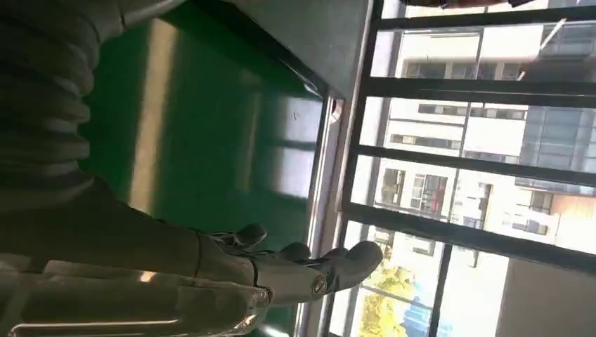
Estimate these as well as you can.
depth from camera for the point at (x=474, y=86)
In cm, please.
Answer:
Estimated at 209.1 cm.
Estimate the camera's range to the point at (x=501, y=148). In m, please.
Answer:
Close to 2.090 m.
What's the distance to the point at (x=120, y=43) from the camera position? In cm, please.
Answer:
26.1 cm or so.
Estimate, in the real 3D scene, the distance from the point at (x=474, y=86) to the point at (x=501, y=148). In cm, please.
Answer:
Close to 47.2 cm.
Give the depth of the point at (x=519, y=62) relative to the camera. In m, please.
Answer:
The depth is 2.027 m.
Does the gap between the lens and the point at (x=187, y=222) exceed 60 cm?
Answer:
nope
